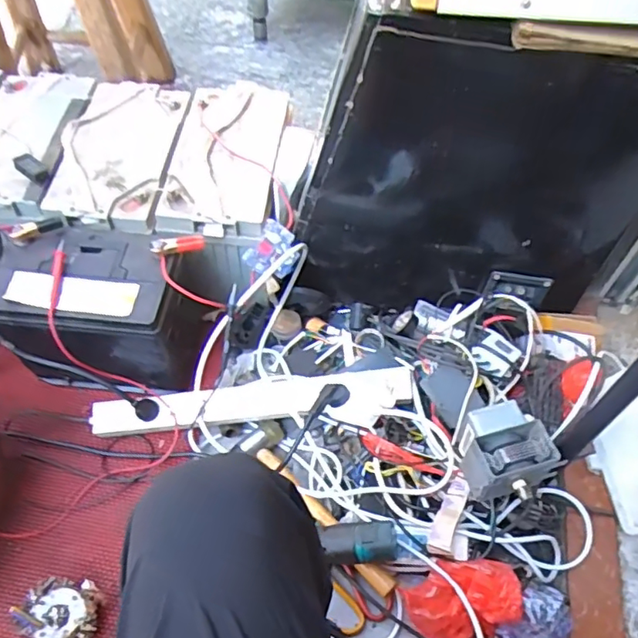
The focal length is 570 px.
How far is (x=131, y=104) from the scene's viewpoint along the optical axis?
1.008 m

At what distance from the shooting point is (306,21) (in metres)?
1.529

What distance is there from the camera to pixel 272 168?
0.931m

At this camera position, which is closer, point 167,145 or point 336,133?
point 336,133

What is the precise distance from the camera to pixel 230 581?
0.334 m

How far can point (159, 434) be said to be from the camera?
847 millimetres

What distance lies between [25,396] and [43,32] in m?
0.824

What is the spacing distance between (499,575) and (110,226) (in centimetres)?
71.8

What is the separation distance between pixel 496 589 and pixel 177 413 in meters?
0.506

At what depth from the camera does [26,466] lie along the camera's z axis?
80.5 centimetres

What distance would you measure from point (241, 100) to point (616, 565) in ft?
3.001

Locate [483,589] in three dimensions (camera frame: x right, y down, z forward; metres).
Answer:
(0.201, 0.332, 0.649)

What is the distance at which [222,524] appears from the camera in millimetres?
355

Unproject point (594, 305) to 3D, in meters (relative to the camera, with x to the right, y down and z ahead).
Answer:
(0.483, -0.013, 1.017)

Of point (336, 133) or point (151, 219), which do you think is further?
point (151, 219)

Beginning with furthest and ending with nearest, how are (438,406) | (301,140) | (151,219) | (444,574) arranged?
(301,140) → (151,219) → (438,406) → (444,574)

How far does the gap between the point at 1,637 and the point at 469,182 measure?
94.9 cm

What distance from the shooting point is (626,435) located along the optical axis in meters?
0.810

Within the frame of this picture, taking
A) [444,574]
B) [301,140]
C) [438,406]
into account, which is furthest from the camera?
[301,140]

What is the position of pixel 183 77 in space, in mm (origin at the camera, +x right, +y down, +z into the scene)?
(-307, -530, 1415)

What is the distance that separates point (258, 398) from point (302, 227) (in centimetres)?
26.3

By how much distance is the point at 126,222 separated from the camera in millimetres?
876

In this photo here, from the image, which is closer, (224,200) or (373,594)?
(373,594)
